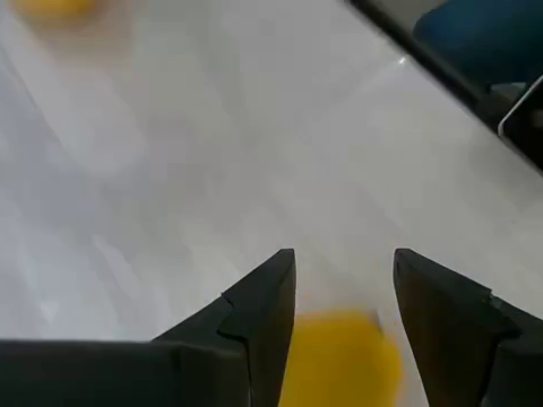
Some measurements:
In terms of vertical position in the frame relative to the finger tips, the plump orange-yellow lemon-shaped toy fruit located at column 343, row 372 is further down.
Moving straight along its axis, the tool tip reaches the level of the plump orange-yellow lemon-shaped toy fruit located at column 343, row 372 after 0.5 in.
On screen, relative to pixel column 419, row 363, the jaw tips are higher.
